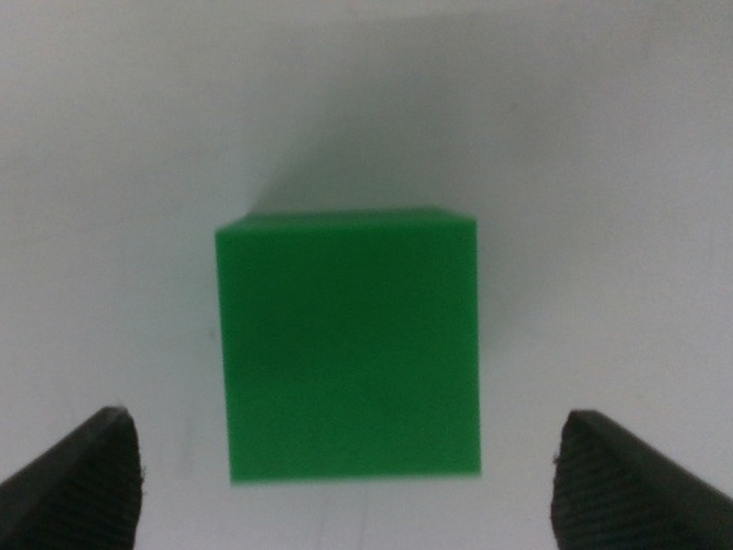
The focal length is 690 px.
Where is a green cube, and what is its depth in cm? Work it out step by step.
Pixel: (347, 350)
Endpoints: (223, 350), (476, 340)
Apparent size = sqrt((476 - 223)^2 + (350 - 340)^2) = 253 px
True size: about 5.1 cm
Distance = focal length * true size / apparent size = 690 * 5.1 / 253 = 13.9 cm
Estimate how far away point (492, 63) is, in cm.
17.0
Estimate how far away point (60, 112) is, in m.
0.174
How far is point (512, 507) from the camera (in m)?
0.190
